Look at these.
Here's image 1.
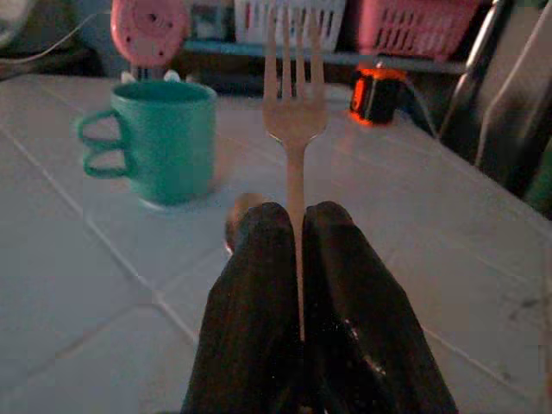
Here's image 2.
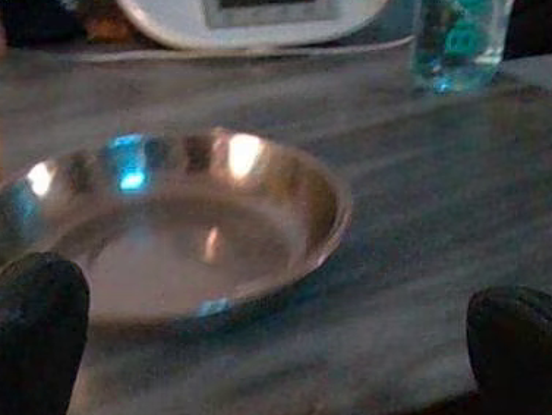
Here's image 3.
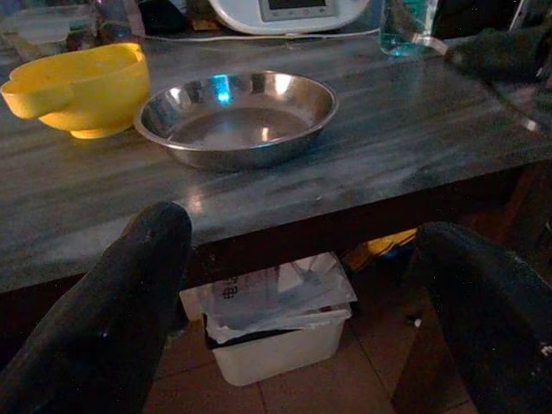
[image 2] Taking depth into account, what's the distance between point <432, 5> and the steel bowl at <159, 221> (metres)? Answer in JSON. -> {"value_m": 0.280}
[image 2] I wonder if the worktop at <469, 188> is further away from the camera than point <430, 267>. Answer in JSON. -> {"value": true}
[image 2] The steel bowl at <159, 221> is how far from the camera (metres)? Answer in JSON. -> {"value_m": 0.285}
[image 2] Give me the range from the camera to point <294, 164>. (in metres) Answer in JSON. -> {"value_m": 0.288}
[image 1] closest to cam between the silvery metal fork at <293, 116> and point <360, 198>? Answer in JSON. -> {"value": "silvery metal fork at <293, 116>"}
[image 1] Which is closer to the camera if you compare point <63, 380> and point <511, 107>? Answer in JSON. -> {"value": "point <63, 380>"}
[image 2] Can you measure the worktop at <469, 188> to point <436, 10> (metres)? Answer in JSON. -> {"value_m": 0.182}
